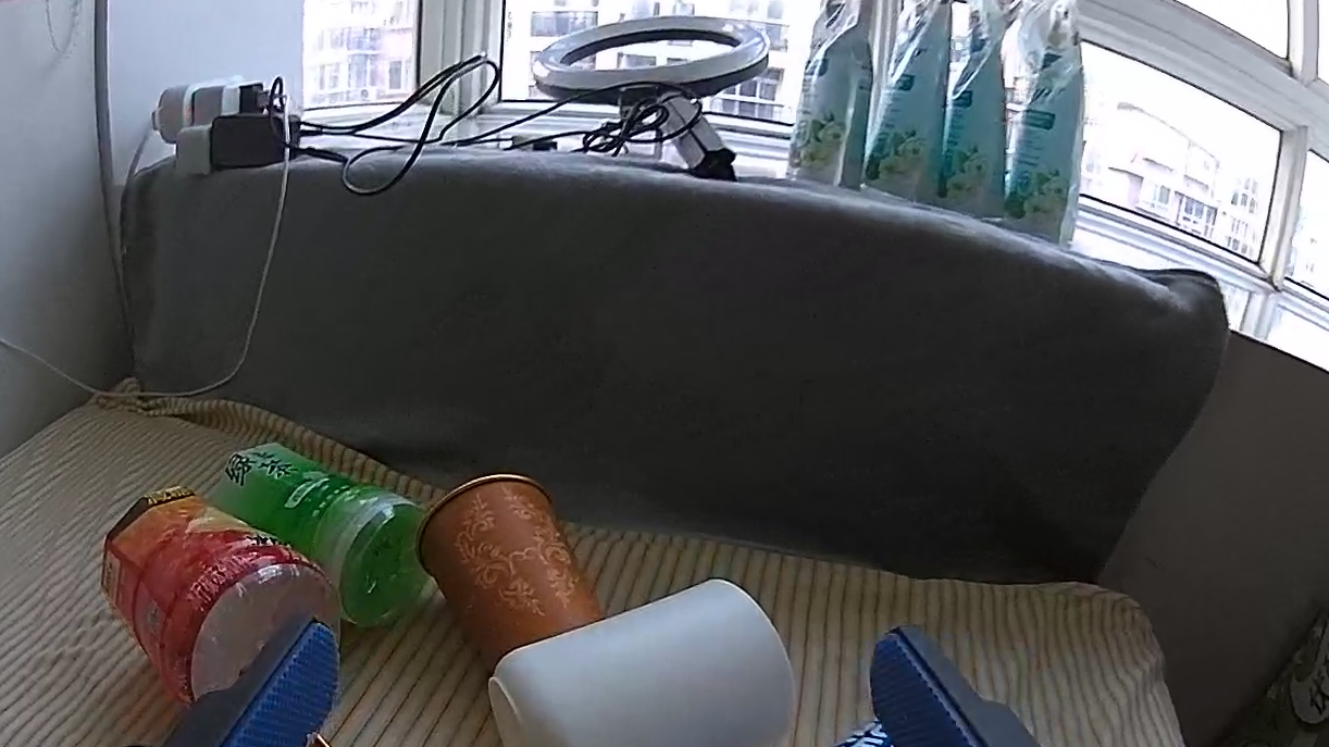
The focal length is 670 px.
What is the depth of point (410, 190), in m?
0.381
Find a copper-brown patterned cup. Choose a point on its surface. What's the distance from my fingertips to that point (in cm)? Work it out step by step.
Where the fingertips would meet: at (605, 626), depth: about 12.9 cm
Copper-brown patterned cup: at (495, 549), depth: about 27.7 cm
Ahead = object depth - fingertip depth = 27.7 - 12.9 = 14.8 cm
Right of the fingertips: about -4.5 cm
Down from the fingertips: about 0.9 cm
Straight-line distance = sqrt(ahead^2 + right^2 + down^2) = sqrt(14.8^2 + (-4.5)^2 + 0.9^2) = 15.5 cm
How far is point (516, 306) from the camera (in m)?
0.398
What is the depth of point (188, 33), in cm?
48.9
